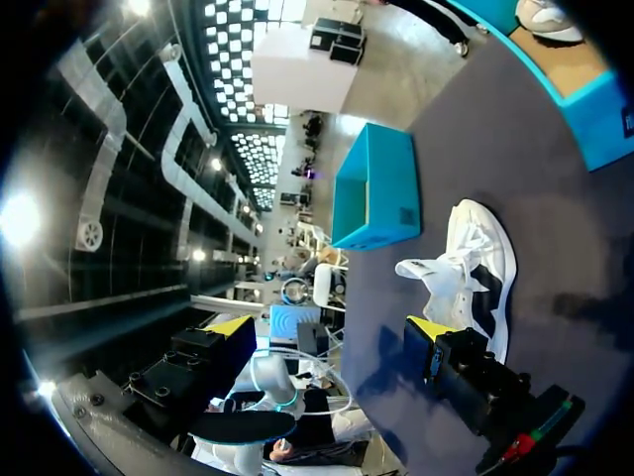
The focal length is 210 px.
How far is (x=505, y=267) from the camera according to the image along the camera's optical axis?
0.211 metres

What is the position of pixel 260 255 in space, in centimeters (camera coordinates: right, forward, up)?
(-257.3, 726.2, -42.0)

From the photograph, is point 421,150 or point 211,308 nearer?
point 421,150

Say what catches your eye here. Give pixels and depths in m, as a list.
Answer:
- shoe (477, 268): 0.228 m

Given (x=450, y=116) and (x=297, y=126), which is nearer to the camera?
(x=450, y=116)

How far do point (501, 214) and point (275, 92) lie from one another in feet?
19.525

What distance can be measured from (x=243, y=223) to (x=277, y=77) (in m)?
5.452

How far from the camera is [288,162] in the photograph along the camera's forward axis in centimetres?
702.8

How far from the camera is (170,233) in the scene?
181.31 inches

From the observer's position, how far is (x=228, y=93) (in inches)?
182.93

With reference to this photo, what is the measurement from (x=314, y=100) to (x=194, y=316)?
774.5 centimetres

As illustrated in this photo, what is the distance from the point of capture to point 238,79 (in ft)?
13.658

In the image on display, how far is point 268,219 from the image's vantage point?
24.045 ft

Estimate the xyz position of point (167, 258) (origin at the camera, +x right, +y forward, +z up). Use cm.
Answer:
(-457.9, 454.2, -40.8)

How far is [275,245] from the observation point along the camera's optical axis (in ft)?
23.969

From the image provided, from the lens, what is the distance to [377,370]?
58.6cm

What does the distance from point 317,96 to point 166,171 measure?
4.408m

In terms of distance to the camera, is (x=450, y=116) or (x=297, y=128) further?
(x=297, y=128)
